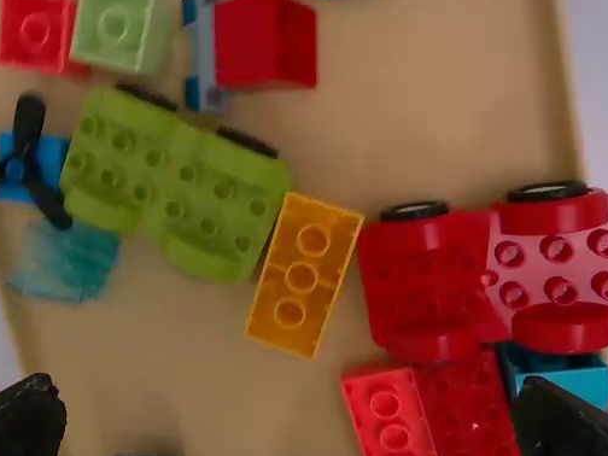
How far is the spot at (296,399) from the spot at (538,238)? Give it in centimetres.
About 13.1 centimetres apart.

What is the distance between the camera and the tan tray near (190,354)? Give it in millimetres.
I'd estimate 232 millimetres.

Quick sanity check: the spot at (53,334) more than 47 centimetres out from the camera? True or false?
False

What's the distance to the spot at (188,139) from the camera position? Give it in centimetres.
Looks like 19.2 centimetres.

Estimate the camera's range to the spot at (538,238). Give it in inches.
Maybe 7.0 inches.

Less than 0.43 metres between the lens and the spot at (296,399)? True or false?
True

